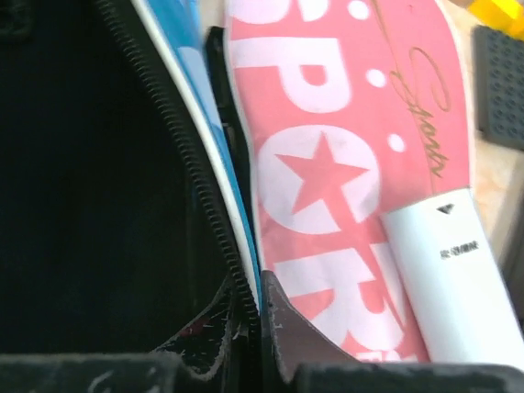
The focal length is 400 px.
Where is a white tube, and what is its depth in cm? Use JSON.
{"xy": [451, 279], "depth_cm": 26.1}
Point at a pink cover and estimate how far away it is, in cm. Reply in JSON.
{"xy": [346, 68], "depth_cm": 35.2}
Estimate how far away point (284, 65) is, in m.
0.34
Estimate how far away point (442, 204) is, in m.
0.26
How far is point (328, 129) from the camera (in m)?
0.33
